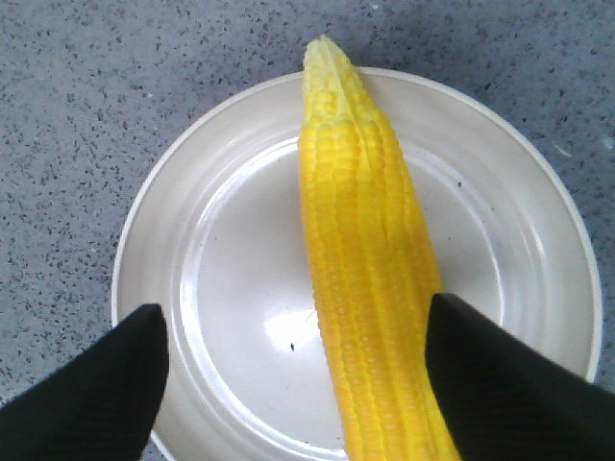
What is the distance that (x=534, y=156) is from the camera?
0.607ft

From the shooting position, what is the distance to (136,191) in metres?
0.233

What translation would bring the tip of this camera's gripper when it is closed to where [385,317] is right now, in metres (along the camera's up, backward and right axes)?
(-0.008, -0.044, 0.030)

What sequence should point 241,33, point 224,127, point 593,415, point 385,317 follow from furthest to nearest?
point 241,33 → point 224,127 → point 385,317 → point 593,415

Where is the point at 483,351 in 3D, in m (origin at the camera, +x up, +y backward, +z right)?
(-0.027, -0.089, 0.034)

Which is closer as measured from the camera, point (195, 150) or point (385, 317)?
point (385, 317)

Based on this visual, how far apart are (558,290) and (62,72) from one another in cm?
25.0

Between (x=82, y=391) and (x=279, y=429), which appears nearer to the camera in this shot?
(x=82, y=391)

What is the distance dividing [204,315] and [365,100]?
12.1cm

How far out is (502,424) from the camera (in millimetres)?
83

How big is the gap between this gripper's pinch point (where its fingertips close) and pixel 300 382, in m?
0.109

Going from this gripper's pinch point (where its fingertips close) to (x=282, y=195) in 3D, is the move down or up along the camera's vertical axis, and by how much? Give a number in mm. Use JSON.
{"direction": "up", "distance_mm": 36}

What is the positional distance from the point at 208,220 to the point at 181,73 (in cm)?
7.4

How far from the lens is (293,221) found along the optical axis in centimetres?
21.7

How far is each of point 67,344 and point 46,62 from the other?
5.62 inches

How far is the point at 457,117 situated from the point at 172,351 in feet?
0.525

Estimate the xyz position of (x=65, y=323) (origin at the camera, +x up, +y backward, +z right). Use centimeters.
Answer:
(-5.8, -24.1, -11.8)

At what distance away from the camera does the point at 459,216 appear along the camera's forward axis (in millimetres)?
207

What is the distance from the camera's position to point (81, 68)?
23.9cm

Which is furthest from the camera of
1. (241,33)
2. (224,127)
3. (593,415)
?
(241,33)

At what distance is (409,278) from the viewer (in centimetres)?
16.7

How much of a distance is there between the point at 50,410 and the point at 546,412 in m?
0.074

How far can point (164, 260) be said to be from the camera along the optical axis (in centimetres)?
21.3

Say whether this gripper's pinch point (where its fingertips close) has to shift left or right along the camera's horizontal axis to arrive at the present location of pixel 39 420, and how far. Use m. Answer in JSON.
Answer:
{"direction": "left", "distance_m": 0.039}

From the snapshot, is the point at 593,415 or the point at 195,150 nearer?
the point at 593,415

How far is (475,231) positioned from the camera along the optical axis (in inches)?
8.12

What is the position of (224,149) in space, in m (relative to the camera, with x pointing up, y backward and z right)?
(0.026, -0.208, -0.033)
